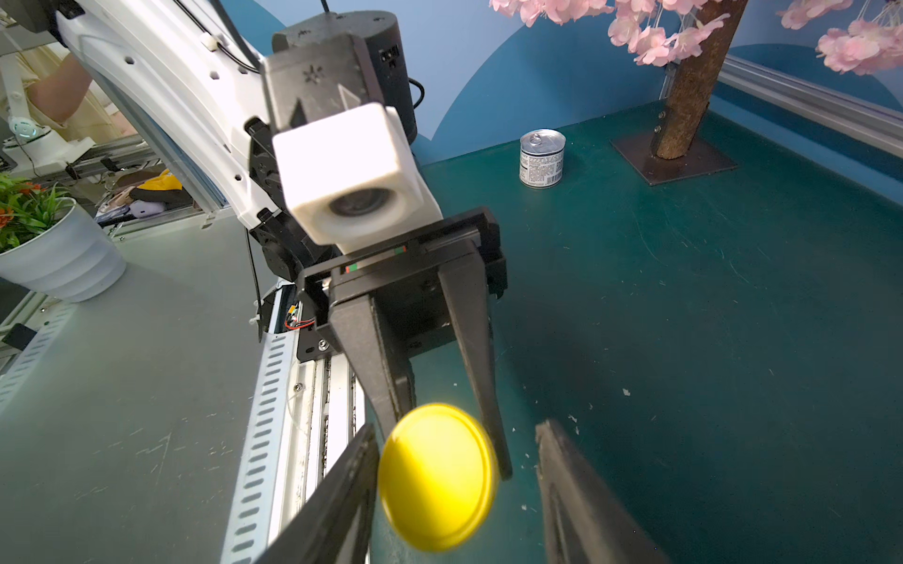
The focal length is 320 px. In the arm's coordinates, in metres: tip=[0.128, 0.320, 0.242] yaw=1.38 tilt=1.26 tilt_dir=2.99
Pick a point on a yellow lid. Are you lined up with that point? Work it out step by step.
Yellow lid: pixel (437, 476)
Where the gripper would land, going straight down: (454, 444)
Error right in the picture ≈ -0.004 m
Error up in the picture ≈ -0.009 m
Picture right, in the arm's axes = (cos(yaw), sin(yaw)) = (cos(1.38), sin(1.38)) = (0.190, 0.982)
Picture up, in the arm's axes = (-sin(yaw), cos(yaw)) = (-0.982, 0.190)
Move = error right × picture right + error up × picture up = -0.004 × (0.190, 0.982) + (-0.009) × (-0.982, 0.190) = (0.008, -0.006) m
New position = tip + move = (0.128, 0.320) + (0.008, -0.006) = (0.136, 0.314) m
Distance to move = √(0.008² + (-0.006)²) = 0.010 m
Lined up (within 0.02 m)? 0.010 < 0.02, so yes
